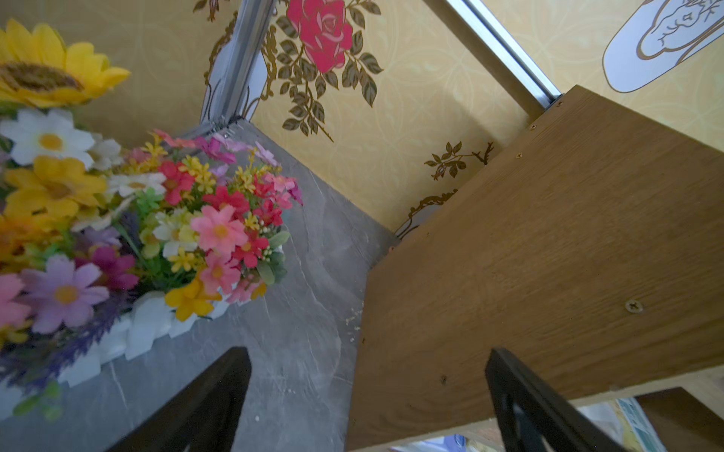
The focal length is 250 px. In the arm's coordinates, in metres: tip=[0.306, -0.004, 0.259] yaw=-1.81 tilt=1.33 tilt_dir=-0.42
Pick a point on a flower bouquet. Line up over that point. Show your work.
Flower bouquet: pixel (119, 223)
Going straight down, the gripper lands at: (203, 443)
Gap right in the image ≈ -0.116 m
Gap up in the image ≈ 0.073 m
Image right, in the arm's axes = (cos(yaw), sin(yaw)) = (cos(-1.81), sin(-1.81)) = (-0.237, -0.972)
Image up, in the arm's axes = (-sin(yaw), cos(yaw)) = (0.972, -0.237)
Move = gap right × image right + gap up × image up = -0.116 × (-0.237, -0.972) + 0.073 × (0.972, -0.237) = (0.098, 0.095) m
New position = tip + move = (0.306, -0.004) + (0.098, 0.095) = (0.404, 0.091) m
Length of the move = √(0.098² + 0.095²) = 0.136 m
Lined up before the move (within 0.02 m)? 0.136 ≥ 0.02, so no
